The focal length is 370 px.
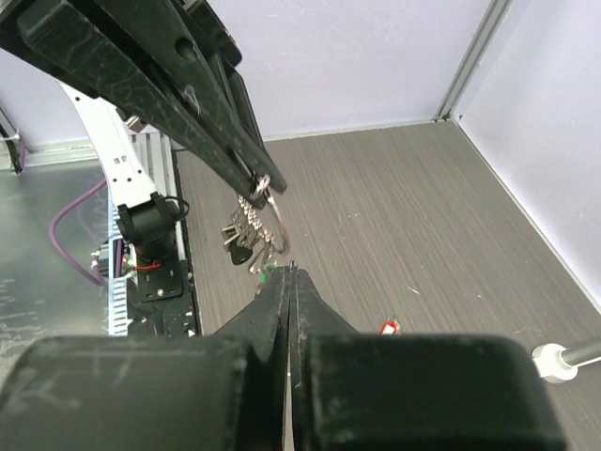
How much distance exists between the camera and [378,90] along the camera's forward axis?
2.959 ft

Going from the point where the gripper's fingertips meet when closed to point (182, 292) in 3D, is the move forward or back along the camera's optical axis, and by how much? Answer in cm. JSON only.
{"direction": "forward", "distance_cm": 46.5}

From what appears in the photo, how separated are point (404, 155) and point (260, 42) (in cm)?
40.8

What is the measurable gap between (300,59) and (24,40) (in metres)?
0.72

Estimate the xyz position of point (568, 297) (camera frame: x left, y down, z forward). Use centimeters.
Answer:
(-51.5, 12.7, 68.8)

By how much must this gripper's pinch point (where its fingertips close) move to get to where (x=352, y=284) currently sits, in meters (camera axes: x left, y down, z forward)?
(-0.104, 0.079, 0.510)

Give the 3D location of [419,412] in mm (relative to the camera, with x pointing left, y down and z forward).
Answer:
(-10, 15, 30)

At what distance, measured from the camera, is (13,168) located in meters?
0.73

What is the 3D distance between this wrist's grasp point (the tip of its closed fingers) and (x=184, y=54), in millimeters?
102

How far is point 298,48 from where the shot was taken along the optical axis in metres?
0.76

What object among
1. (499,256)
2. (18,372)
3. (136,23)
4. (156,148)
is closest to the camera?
(18,372)

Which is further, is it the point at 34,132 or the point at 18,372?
the point at 34,132

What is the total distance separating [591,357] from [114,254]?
0.77 meters

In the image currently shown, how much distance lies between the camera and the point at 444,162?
0.88 m

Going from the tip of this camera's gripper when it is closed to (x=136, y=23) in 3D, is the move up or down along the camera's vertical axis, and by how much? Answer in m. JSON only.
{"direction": "up", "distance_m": 0.096}

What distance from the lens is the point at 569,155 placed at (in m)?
0.71

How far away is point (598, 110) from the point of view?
64.4cm

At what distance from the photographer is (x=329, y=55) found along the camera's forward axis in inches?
31.12

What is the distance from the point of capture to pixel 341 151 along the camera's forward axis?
860 mm

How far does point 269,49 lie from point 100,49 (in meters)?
0.68

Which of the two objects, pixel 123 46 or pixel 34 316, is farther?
pixel 34 316

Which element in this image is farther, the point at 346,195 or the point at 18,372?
the point at 346,195

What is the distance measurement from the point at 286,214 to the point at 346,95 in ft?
1.18

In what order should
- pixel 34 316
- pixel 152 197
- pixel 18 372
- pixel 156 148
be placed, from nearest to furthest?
pixel 18 372
pixel 152 197
pixel 34 316
pixel 156 148

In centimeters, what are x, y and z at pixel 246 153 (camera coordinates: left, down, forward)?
(2.4, -3.7, 17.7)

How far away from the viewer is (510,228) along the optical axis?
2.536 ft

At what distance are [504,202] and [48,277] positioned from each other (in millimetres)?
915
